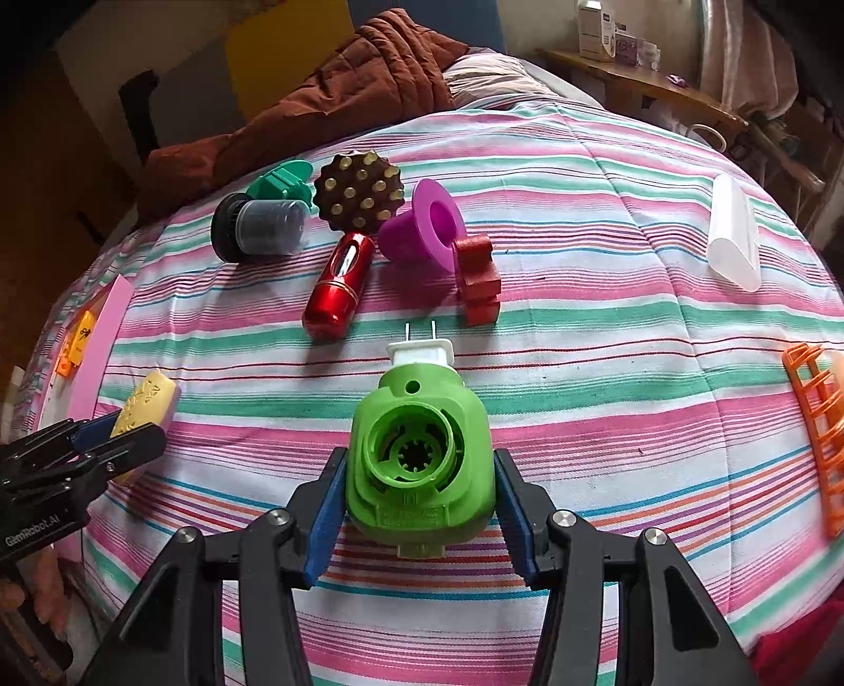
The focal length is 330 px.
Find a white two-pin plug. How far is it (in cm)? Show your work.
Pixel: (421, 350)
Opposite edges: (392, 343), (451, 343)
Span in the image = 451 - 392 = 59 px
Real span ≈ 2.4 cm
Distance = focal length × real span / span in the image = 330 × 2.4 / 59 = 13.4 cm
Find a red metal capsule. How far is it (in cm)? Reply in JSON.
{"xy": [338, 291], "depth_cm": 16.2}
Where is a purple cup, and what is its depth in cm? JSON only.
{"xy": [422, 225], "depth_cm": 15.1}
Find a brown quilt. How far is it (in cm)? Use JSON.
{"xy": [343, 95], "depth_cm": 30.2}
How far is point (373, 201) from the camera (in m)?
0.19
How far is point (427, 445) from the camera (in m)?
0.10
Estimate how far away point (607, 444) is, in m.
0.12
